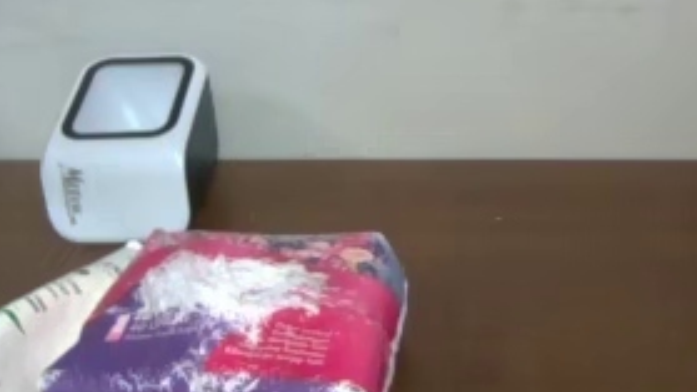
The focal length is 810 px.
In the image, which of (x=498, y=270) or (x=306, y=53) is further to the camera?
(x=306, y=53)

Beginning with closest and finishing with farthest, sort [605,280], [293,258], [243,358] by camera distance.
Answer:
[243,358]
[293,258]
[605,280]

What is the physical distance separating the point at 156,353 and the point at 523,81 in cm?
36.4

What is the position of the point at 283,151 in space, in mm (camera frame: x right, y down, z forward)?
(-48, -34, 658)

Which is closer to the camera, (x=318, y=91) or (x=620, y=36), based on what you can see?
(x=620, y=36)

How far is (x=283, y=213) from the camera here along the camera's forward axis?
56.9cm

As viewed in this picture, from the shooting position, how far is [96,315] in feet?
1.200

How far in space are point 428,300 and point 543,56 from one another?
0.230 metres

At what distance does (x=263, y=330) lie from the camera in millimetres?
335

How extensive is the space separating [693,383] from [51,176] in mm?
398

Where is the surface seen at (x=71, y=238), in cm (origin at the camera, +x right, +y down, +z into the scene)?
(-17.4, 2.8, 54.8)

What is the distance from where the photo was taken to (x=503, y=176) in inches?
23.45

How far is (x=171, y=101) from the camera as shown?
22.11 inches

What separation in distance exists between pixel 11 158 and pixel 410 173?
0.330 metres

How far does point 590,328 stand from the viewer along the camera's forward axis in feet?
1.357

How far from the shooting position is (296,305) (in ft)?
1.145

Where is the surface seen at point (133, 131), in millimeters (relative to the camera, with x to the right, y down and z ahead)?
(-133, -40, 543)

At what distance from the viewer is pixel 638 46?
56.9 cm

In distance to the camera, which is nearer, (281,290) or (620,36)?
(281,290)

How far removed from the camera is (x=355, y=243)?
15.73 inches

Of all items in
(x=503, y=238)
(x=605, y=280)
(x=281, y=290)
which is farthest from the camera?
(x=503, y=238)

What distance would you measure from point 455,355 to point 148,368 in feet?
0.501

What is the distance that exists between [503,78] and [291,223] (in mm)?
190
